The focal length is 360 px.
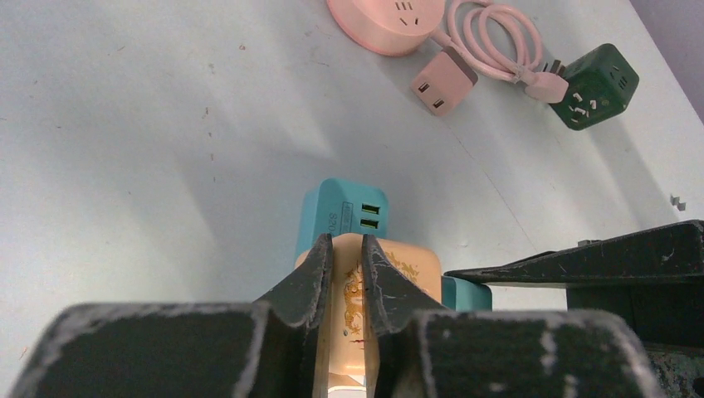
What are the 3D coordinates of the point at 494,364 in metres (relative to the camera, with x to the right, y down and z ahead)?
(0.012, 0.015, 0.031)

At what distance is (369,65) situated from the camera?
11.52 inches

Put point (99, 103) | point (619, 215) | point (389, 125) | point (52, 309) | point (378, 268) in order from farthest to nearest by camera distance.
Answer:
point (619, 215)
point (389, 125)
point (99, 103)
point (52, 309)
point (378, 268)

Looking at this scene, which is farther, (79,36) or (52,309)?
(79,36)

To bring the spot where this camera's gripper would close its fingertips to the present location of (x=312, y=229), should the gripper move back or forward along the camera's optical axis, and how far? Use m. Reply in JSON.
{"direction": "forward", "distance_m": 0.060}

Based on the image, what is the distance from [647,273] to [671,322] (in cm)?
2.6

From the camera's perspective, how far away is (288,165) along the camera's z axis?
0.243 m

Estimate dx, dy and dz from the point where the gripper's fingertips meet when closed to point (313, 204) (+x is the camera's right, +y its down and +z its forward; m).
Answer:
(-0.023, -0.015, 0.070)

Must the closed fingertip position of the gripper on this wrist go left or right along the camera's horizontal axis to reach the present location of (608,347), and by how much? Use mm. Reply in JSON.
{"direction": "right", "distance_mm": 26}

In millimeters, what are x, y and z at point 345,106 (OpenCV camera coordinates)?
(-7, -72, 274)

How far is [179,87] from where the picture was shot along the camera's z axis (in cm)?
22.6

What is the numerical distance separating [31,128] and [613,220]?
491 mm

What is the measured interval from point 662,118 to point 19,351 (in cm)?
67.3

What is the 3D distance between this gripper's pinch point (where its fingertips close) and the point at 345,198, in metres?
0.074

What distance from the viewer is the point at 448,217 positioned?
11.33 inches

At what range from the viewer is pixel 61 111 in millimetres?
197

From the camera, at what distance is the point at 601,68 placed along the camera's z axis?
333 millimetres

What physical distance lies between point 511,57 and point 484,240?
0.680ft

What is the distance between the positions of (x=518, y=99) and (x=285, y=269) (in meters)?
0.290

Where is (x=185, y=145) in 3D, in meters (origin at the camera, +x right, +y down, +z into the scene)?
(-0.104, -0.033, 0.219)

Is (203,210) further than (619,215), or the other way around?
(619,215)

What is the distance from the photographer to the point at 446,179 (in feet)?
0.972

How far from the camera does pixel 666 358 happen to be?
139 mm

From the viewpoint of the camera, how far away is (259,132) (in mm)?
241

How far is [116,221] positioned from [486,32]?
350 mm

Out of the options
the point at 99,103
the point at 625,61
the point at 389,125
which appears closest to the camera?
the point at 99,103

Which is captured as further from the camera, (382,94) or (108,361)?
(382,94)
